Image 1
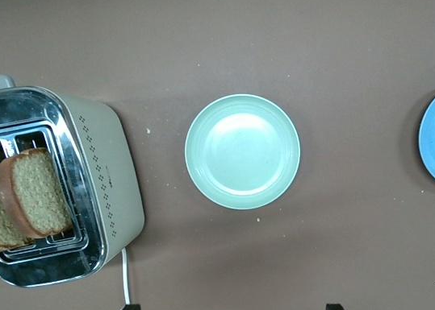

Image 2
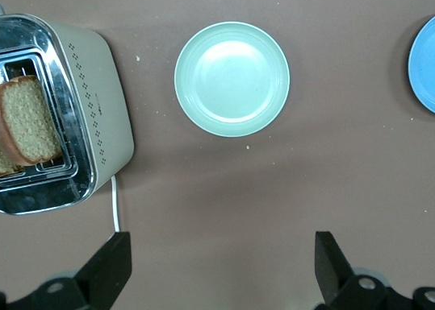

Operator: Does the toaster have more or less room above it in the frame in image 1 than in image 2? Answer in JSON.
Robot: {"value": "more"}
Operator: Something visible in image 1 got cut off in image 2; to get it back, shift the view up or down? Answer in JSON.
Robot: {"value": "up"}
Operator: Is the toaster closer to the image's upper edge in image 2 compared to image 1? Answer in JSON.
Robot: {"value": "yes"}
